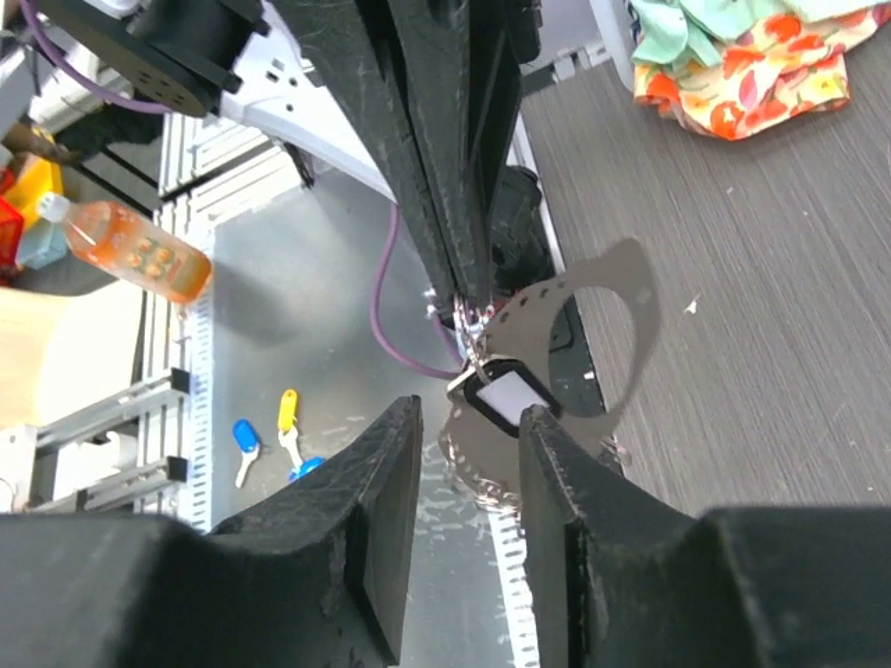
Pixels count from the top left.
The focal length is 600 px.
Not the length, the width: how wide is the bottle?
0.078 metres
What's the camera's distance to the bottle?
0.697 metres
